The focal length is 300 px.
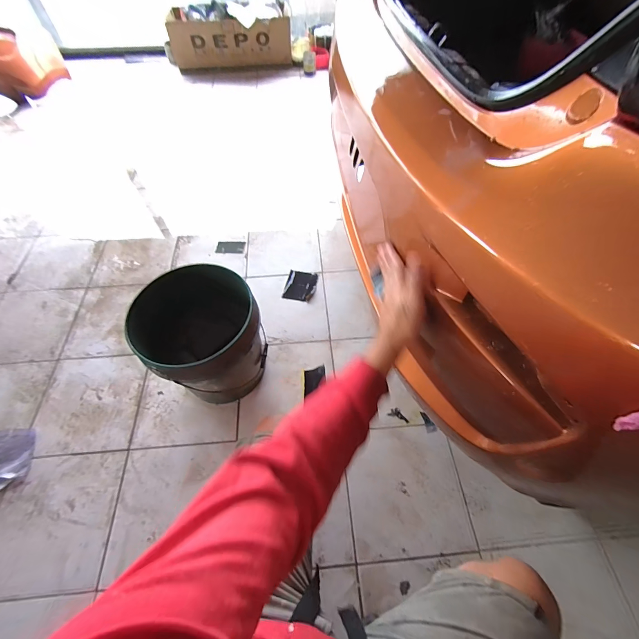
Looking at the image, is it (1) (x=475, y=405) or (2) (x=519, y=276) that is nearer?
(2) (x=519, y=276)

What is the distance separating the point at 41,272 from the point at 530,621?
5.570 ft

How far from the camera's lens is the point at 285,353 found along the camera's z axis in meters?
1.00

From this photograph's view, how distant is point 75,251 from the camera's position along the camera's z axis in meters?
1.21

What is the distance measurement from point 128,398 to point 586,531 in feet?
4.24

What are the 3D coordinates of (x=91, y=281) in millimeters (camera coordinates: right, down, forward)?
(-886, -147, 1162)

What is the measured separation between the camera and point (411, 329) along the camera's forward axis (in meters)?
0.41

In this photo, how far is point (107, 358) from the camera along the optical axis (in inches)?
39.10

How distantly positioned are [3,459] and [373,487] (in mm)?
1034

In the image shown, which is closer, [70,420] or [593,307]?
[593,307]

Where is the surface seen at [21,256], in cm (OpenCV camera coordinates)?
(-126.0, -26.7, 126.7)

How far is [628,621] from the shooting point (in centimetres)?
65.4

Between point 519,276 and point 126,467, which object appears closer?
point 519,276

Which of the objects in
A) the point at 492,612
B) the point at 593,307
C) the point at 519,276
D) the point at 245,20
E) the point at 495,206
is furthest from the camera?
the point at 245,20

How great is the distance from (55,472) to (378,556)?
0.88 metres

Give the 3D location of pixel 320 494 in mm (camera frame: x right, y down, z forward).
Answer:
(1, 199, 341)

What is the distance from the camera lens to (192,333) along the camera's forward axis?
0.82 meters

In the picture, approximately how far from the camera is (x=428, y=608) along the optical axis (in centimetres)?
47.7

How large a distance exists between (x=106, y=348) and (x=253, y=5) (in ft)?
7.95

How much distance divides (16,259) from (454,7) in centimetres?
181.8

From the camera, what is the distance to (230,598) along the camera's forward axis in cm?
21.0

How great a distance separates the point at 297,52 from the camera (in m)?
2.09

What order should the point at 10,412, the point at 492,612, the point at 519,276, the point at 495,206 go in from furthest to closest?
the point at 10,412
the point at 492,612
the point at 495,206
the point at 519,276
